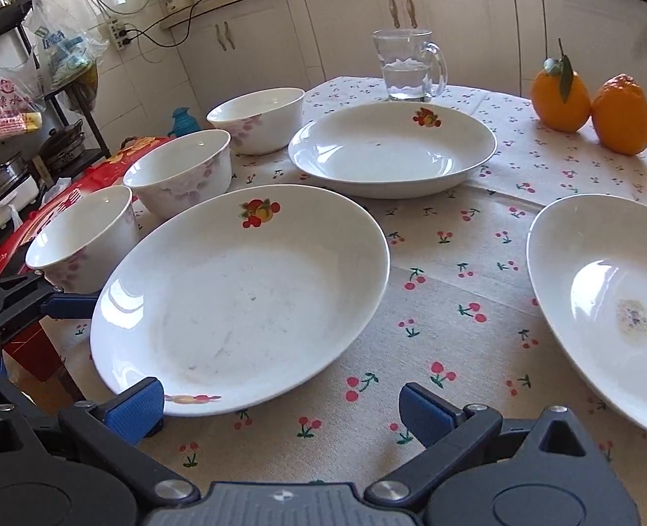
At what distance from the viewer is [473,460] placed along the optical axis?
2.64 inches

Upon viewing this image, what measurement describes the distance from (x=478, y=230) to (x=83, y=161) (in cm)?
143.9

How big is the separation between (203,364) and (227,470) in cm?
6.3

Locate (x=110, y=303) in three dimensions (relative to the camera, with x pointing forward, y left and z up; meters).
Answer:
(0.209, 0.137, -0.024)

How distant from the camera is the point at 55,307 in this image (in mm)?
196

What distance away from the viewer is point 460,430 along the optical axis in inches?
2.87

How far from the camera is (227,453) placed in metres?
0.152

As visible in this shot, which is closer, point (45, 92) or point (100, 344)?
point (100, 344)

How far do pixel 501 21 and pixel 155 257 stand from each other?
1.142 metres

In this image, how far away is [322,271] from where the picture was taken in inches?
9.01

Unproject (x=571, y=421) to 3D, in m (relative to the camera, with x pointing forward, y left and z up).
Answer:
(0.069, -0.062, -0.036)

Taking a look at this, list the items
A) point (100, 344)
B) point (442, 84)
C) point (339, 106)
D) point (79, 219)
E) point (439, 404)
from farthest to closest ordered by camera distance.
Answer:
1. point (339, 106)
2. point (442, 84)
3. point (79, 219)
4. point (100, 344)
5. point (439, 404)

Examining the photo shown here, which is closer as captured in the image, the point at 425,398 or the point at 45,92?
the point at 425,398

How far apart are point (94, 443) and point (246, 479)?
0.341ft

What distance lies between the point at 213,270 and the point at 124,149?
0.565 meters

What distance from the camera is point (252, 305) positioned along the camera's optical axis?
0.218m

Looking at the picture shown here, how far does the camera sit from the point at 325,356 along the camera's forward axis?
160 millimetres

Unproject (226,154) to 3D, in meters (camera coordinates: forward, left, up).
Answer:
(0.312, 0.084, 0.099)

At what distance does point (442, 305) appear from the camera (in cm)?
20.0

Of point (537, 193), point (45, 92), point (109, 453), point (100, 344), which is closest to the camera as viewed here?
point (109, 453)

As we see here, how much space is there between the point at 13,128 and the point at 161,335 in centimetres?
118.3

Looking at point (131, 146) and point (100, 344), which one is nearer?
point (100, 344)

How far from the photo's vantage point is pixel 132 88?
1485 millimetres
